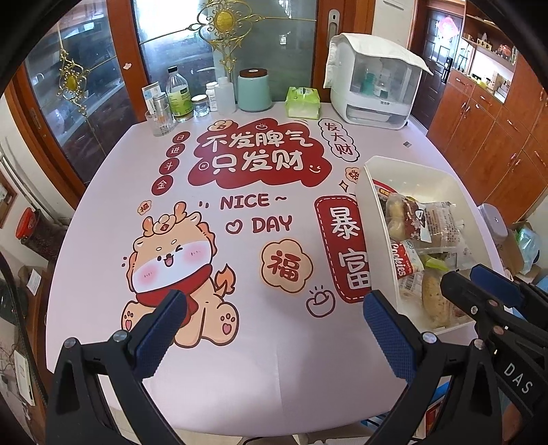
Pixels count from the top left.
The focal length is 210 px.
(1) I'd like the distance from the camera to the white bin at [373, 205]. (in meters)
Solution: 0.298m
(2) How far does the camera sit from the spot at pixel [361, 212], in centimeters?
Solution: 36.2cm
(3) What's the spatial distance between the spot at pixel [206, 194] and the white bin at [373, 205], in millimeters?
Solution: 313mm
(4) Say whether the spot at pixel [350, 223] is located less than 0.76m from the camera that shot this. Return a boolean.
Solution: True
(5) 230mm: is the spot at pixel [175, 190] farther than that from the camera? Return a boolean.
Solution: True
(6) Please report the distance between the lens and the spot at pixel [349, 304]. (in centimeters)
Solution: 29.1cm
